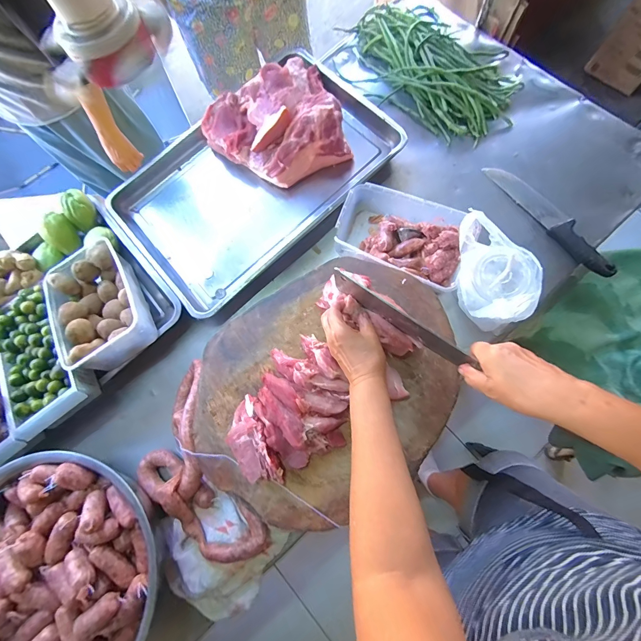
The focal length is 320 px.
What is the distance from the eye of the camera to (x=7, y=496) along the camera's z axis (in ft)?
1.748

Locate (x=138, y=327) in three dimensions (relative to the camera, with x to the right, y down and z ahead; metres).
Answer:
(-0.335, 0.013, 0.598)

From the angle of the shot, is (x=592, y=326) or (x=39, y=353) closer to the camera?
(x=39, y=353)

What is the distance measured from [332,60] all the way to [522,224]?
60.5 cm

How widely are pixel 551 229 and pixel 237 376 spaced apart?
0.678 m

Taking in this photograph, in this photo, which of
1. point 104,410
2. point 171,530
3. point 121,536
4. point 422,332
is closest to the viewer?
point 422,332

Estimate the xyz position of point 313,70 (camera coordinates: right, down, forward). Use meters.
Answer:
(-0.016, -0.574, 0.747)

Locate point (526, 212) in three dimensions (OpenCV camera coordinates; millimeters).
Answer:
(425, -223, 668)

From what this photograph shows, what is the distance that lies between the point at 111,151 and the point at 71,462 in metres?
0.824

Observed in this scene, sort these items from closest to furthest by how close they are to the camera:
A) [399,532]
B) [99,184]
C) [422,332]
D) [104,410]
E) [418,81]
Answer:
[399,532]
[422,332]
[104,410]
[418,81]
[99,184]

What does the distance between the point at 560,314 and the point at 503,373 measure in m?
0.539

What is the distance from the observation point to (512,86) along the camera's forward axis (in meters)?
0.724

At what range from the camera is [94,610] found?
47.0 centimetres

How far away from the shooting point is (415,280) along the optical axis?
58.3cm

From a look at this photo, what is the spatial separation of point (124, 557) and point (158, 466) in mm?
142

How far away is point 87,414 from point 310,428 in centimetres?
46.2

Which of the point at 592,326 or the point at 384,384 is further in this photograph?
the point at 592,326

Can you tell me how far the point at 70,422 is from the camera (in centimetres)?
62.6

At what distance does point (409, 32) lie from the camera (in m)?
0.725

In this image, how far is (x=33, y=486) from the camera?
518 mm

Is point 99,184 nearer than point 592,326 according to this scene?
No

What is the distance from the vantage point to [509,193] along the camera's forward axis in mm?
680

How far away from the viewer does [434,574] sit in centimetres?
31.2
